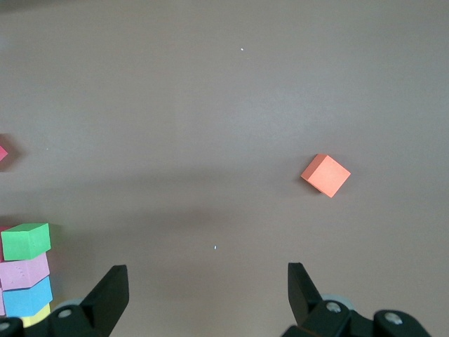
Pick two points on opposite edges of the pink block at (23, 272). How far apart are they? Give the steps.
Real size ≈ 5.8 cm
Endpoints: (21, 261), (27, 287)
Size in pixels = √((27 − 21)² + (287 − 261)²) = 27 px
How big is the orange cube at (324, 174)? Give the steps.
Real size ≈ 7.3 cm
Endpoints: (311, 163), (340, 186)
Size in pixels = √((340 − 311)² + (186 − 163)²) = 37 px
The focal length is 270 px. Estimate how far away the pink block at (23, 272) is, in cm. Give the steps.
Distance from the camera = focal length × real size / size in pixels = 270 × 5.8 / 27 = 58.0 cm
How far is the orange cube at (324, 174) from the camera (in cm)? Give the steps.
Distance from the camera = focal length × real size / size in pixels = 270 × 7.3 / 37 = 53.3 cm
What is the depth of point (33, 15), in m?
0.570
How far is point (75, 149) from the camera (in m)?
0.595
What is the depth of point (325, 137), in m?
0.576
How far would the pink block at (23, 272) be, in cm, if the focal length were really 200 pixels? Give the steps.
Distance from the camera = focal length × real size / size in pixels = 200 × 5.8 / 27 = 43.0 cm
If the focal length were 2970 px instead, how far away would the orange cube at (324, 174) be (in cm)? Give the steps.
Distance from the camera = focal length × real size / size in pixels = 2970 × 7.3 / 37 = 586.0 cm
